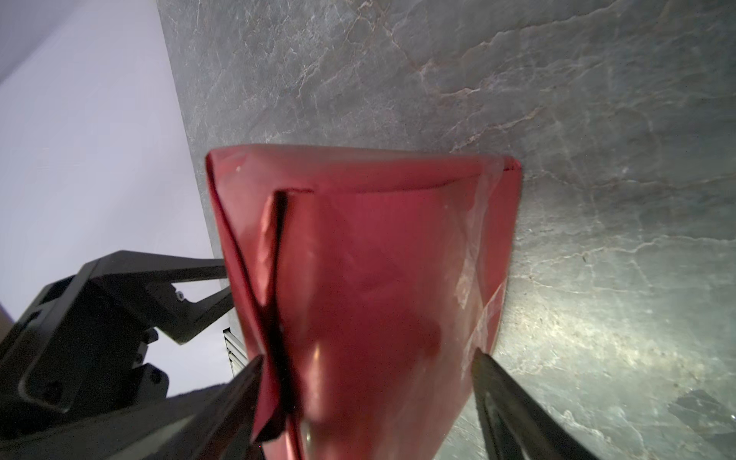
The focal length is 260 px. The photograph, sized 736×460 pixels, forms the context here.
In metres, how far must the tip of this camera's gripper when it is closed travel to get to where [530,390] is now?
0.134

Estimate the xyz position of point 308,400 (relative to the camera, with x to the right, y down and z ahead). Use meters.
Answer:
(-0.021, 0.055, 0.085)

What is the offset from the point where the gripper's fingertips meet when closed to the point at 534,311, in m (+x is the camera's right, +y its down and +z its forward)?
(0.097, 0.000, 0.059)

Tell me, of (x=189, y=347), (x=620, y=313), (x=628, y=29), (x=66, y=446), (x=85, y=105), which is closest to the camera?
(x=66, y=446)

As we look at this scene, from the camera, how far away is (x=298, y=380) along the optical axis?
85mm

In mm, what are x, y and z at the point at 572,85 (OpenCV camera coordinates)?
(94, -60, 121)

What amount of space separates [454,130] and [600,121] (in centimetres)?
7.0

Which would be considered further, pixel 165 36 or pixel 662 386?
pixel 165 36

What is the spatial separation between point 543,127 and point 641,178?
0.045 metres

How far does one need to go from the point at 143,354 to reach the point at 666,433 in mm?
286

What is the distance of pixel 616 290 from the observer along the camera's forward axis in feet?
0.413

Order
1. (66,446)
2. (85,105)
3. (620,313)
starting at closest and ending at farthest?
(66,446), (620,313), (85,105)

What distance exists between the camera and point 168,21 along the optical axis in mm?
466

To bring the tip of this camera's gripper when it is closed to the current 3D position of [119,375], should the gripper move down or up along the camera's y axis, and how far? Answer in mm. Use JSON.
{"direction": "down", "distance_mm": 23}

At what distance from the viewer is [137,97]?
19.71 inches

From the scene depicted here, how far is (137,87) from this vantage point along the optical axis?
499mm

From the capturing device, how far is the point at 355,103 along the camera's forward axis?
21.2 cm

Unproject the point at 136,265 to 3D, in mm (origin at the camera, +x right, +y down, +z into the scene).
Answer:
(-126, 22, 137)

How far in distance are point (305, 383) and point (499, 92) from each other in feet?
0.519

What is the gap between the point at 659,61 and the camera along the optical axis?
0.336 ft

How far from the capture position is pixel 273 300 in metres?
0.083

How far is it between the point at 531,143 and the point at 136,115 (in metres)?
0.673

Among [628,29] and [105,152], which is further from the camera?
[105,152]

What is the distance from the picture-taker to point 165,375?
0.502 feet

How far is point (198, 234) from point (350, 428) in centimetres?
62.8

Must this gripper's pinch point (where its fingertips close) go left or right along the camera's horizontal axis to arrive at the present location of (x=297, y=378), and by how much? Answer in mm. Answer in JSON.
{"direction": "left", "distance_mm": 24}
